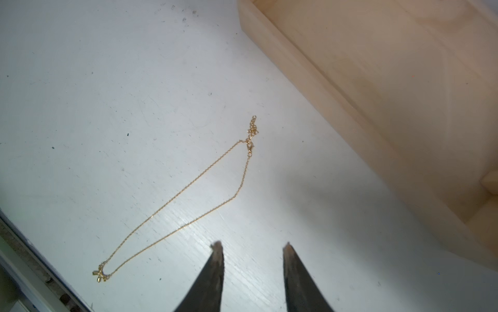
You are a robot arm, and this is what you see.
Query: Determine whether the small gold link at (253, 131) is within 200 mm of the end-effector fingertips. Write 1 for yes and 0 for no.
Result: 1
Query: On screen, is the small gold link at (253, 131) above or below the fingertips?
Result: above
